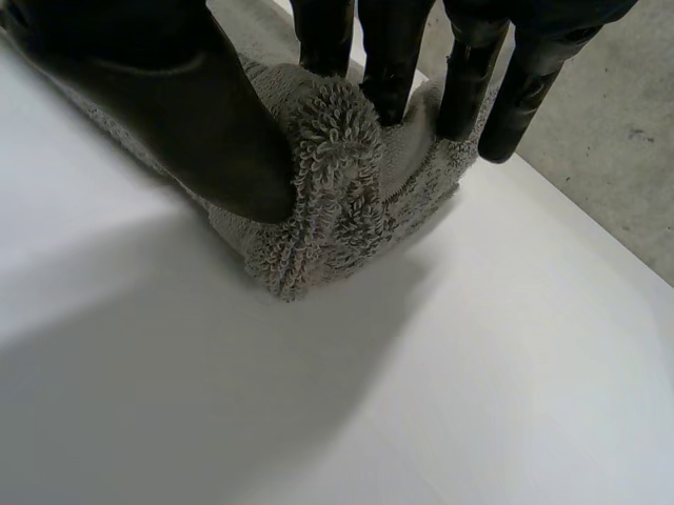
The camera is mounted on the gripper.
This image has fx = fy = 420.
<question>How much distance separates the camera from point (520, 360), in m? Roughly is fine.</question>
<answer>Roughly 0.32 m from the viewpoint.</answer>
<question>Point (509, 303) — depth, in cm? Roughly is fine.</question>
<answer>About 36 cm.</answer>
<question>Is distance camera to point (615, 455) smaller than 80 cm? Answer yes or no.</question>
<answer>Yes.</answer>
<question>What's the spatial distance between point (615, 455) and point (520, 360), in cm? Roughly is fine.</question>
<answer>I get 10 cm.</answer>
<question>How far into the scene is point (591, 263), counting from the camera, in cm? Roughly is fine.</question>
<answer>47 cm.</answer>
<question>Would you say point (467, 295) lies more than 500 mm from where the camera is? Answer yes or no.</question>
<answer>No.</answer>
